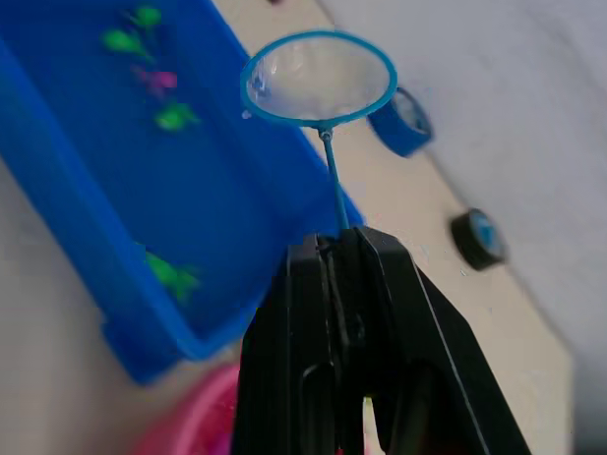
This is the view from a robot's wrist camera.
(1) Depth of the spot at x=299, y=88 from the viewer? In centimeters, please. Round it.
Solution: ~20 centimeters
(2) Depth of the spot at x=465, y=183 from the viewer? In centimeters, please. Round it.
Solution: ~68 centimeters
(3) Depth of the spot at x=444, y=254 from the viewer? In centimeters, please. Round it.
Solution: ~55 centimeters
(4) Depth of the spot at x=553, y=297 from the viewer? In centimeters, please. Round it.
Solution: ~68 centimeters
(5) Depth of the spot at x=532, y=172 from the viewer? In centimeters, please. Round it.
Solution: ~63 centimeters
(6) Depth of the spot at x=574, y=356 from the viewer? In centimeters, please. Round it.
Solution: ~69 centimeters
